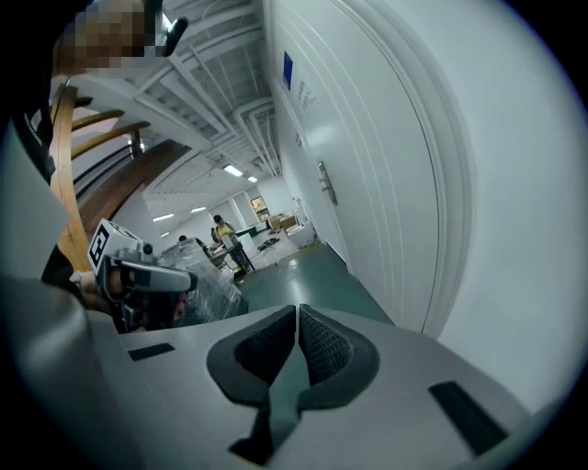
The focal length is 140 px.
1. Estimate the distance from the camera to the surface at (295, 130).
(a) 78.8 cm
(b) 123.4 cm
b
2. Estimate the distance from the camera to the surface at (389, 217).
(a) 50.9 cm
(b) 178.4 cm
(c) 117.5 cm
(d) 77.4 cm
a
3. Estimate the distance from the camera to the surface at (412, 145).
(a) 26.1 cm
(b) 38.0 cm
a
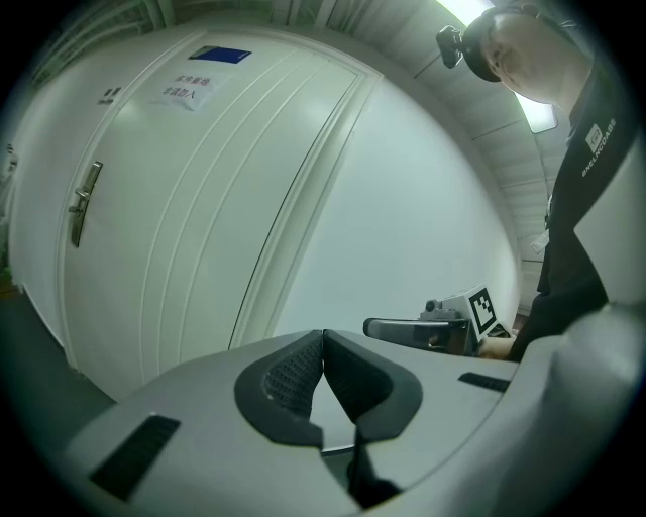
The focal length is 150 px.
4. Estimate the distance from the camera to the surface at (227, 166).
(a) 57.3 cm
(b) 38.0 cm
b
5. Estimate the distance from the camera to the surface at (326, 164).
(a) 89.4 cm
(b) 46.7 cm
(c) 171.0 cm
b
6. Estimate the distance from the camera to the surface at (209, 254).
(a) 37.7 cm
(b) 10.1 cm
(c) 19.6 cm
a
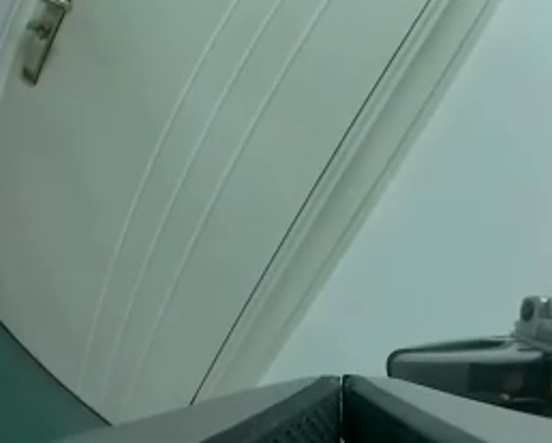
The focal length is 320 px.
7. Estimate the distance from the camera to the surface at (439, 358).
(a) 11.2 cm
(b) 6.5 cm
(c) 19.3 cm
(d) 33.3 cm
c
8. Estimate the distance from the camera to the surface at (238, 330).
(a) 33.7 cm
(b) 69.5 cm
b
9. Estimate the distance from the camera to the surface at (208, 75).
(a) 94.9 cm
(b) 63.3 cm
b
